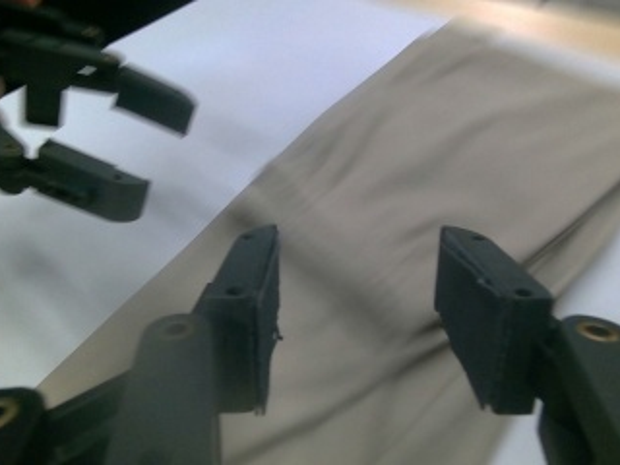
- greater camera distance (the cloth seen at (x=493, y=146), point (x=619, y=212)): the cloth seen at (x=493, y=146)
- distance camera to point (x=436, y=140): 263 millimeters
- viewer distance to point (x=355, y=376): 181 millimeters
- point (x=165, y=338) distance from viewpoint: 69 millimeters
- estimated depth of point (x=204, y=173): 284 millimeters
- camera-to-point (x=584, y=109) distance: 260 millimeters
- Euclidean distance the cloth seen at (x=493, y=146) to point (x=355, y=376): 163 millimeters
